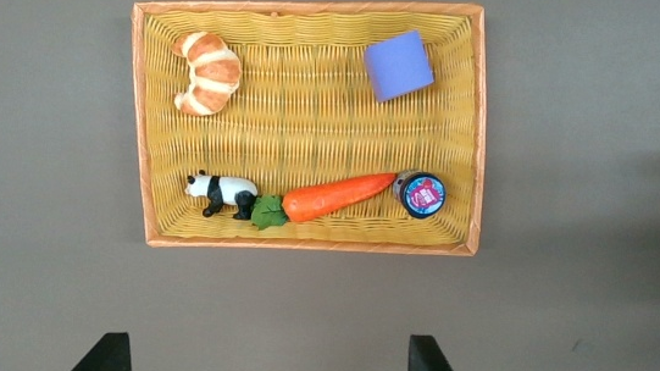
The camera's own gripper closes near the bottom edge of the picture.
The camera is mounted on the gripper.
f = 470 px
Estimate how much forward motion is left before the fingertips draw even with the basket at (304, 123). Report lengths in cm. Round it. 44 cm
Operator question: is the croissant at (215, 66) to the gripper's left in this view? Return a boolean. true
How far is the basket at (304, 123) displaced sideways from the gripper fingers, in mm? 16 mm right
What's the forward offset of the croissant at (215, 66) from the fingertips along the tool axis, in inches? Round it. 15 in
